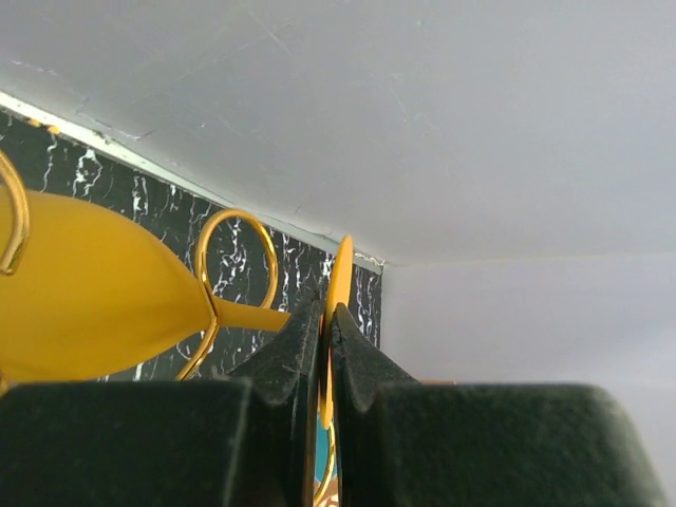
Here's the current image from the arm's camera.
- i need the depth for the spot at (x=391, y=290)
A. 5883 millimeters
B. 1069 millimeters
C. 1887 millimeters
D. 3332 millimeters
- B.
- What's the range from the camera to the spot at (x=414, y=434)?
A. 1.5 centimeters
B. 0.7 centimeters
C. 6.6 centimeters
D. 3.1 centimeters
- D.
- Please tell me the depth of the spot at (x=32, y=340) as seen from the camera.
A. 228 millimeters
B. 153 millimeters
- B.
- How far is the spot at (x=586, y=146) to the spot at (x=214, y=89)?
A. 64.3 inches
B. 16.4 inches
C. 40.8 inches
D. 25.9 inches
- B.
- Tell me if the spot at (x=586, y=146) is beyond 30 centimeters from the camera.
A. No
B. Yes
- B.
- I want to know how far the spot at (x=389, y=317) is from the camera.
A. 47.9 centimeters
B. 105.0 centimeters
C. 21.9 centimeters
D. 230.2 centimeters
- B.
